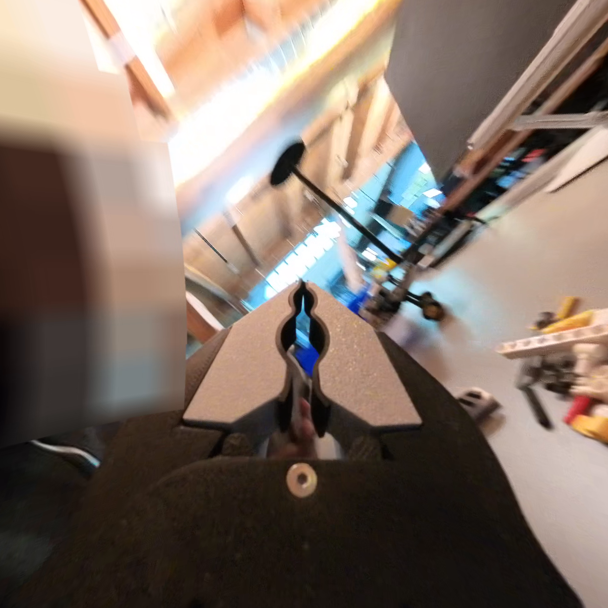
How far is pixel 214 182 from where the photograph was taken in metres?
2.546

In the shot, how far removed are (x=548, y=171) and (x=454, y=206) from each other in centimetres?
220.1

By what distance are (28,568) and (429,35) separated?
0.759 metres

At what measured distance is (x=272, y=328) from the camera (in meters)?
0.096

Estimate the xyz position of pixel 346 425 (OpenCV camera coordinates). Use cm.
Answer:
(1.1, 3.3, 6.9)

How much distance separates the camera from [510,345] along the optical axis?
0.161 m

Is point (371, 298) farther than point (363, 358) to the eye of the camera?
Yes

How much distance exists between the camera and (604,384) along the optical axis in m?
0.111

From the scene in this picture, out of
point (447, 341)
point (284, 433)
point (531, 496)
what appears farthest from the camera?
point (447, 341)

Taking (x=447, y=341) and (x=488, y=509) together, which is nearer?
(x=488, y=509)

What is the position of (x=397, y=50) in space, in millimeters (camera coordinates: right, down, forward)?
(183, -495, 498)

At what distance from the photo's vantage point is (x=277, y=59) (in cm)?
220.0

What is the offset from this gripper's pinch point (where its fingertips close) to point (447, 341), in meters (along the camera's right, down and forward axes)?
(0.162, 0.057, 0.136)

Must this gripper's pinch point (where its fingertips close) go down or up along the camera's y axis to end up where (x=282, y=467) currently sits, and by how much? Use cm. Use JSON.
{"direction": "down", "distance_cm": 4.8}

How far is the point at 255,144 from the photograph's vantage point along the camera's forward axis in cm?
262.2

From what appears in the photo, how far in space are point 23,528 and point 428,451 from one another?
0.276m

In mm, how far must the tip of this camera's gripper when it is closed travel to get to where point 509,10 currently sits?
436

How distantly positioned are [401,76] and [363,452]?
703mm

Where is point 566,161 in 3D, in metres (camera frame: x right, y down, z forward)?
(0.467, -0.253, 0.453)

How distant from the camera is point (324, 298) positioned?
0.114 metres

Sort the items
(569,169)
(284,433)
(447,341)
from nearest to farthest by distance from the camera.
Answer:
(284,433)
(447,341)
(569,169)

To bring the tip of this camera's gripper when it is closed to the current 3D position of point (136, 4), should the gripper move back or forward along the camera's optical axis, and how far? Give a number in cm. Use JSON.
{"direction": "forward", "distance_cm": 140.1}

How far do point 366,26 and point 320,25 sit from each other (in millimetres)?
1147

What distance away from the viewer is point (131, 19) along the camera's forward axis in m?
1.576

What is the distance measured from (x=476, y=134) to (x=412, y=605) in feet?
1.723

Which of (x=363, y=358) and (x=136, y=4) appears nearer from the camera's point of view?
(x=363, y=358)

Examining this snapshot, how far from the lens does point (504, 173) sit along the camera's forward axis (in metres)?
1.760
